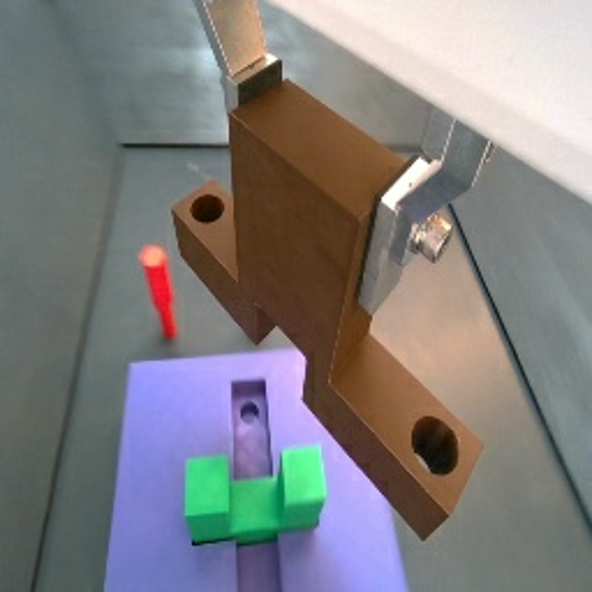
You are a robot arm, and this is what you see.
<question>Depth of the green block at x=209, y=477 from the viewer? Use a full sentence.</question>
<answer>In this image, the depth of the green block at x=209, y=477 is roughly 25.8cm.</answer>
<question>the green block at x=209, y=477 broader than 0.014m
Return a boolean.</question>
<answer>True</answer>
